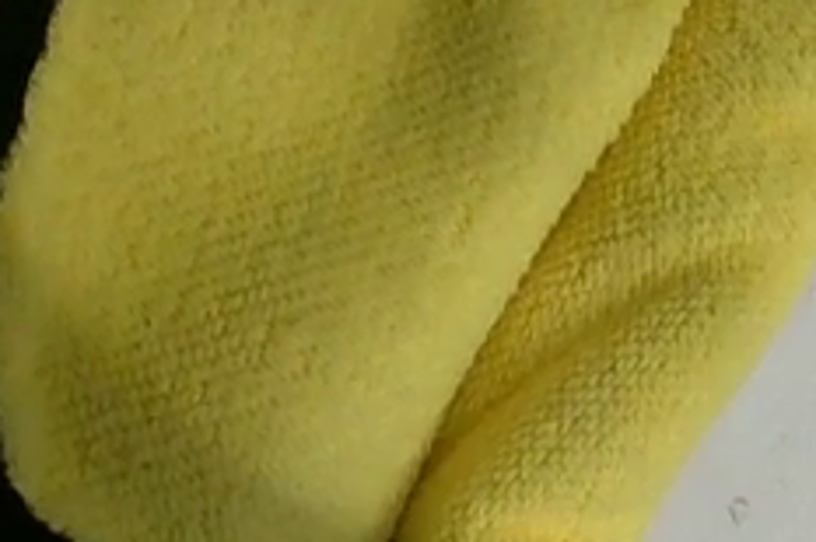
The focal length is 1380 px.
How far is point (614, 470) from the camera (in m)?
0.150
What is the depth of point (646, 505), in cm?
15.5
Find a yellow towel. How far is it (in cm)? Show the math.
Pixel: (453, 113)
Opposite edges: (61, 1), (794, 300)
Apparent span = sqrt((794 - 61)^2 + (300 - 1)^2) = 792 px
Actual span ≈ 8.6 cm
Distance = focal length * actual span / apparent span = 1380 * 8.6 / 792 = 15.0 cm
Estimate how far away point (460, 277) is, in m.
0.144
